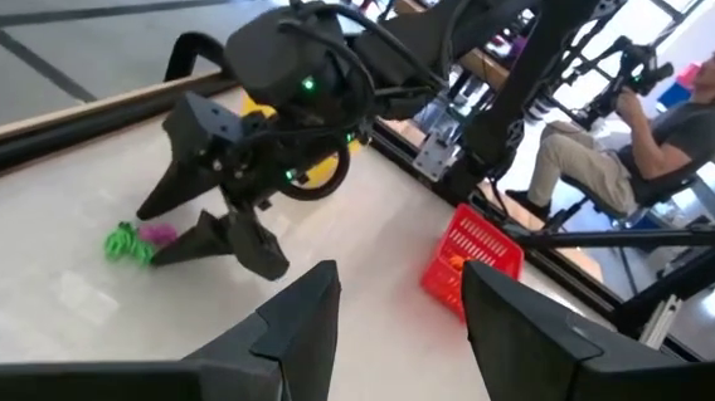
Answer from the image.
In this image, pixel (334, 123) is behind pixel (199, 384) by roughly 0.273 m.
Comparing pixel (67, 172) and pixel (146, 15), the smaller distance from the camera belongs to pixel (67, 172).
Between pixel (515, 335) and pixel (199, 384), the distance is 0.059 m.
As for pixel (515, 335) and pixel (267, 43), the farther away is pixel (267, 43).
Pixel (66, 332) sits 0.292 m from the camera.
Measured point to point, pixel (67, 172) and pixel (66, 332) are 0.151 m apart.
